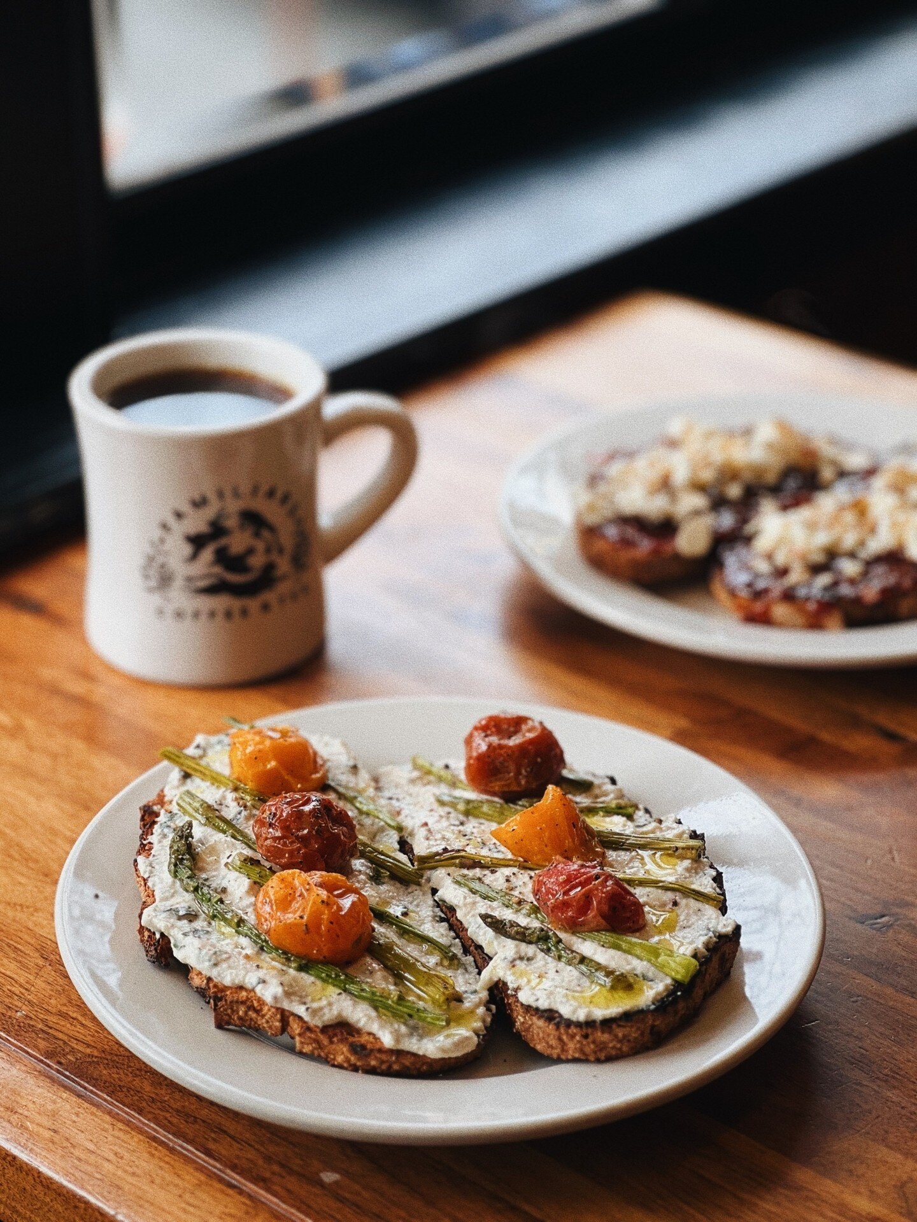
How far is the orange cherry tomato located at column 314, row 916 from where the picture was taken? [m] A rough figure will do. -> About 0.60 metres
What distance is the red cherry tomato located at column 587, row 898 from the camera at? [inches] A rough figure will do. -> About 24 inches
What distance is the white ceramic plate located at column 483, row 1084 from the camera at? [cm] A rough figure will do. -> About 58 centimetres
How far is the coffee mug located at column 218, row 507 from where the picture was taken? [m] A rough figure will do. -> About 0.77 metres
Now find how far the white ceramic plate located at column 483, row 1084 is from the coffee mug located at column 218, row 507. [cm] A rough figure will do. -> About 26 centimetres
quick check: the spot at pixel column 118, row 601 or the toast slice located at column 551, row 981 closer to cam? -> The toast slice located at column 551, row 981
